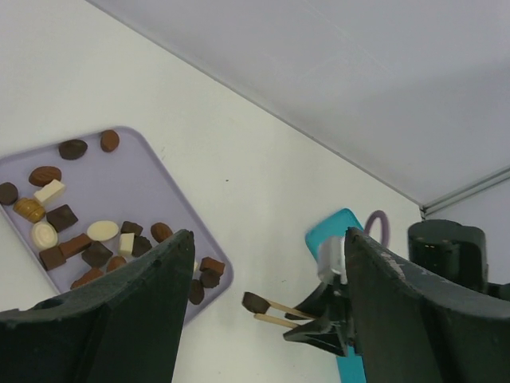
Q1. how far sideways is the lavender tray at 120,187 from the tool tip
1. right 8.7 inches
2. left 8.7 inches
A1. 2

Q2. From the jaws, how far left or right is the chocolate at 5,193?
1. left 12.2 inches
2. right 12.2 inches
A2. 1

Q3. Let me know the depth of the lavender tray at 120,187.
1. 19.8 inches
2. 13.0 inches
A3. 1

